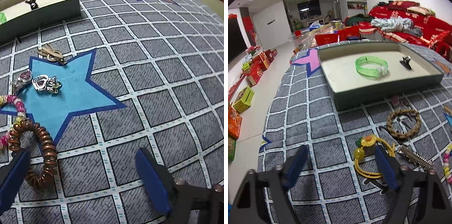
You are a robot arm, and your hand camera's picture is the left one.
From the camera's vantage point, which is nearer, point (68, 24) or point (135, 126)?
point (135, 126)

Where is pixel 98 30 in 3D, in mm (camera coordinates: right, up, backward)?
(-15, 117, -199)

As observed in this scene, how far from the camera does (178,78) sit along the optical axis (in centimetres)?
16.4

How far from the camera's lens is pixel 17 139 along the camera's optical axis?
0.113m

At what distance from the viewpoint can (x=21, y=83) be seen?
0.146 metres

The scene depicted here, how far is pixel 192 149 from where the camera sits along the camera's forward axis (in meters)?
0.128

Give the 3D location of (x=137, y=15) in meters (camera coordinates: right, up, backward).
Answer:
(0.051, 0.162, -0.223)

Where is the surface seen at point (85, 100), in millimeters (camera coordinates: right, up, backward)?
(-26, 11, -147)

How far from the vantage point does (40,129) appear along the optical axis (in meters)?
0.123

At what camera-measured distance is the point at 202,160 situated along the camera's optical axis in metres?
0.124

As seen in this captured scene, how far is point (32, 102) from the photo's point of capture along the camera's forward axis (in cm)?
14.4

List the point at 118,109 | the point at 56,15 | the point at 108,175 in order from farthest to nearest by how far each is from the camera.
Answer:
the point at 56,15
the point at 118,109
the point at 108,175

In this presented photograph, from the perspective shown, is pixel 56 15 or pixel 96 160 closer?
pixel 96 160

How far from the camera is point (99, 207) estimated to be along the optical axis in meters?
0.105

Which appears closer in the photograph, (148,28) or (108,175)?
(108,175)

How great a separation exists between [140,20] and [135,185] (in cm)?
23.0

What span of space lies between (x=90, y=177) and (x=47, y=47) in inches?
6.69

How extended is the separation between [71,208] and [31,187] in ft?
0.127

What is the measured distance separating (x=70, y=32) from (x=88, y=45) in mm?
44

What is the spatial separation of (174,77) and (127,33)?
0.091 meters

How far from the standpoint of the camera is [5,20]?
21.6cm

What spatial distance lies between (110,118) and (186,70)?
0.377 feet

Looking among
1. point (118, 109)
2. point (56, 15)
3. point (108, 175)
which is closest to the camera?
point (108, 175)
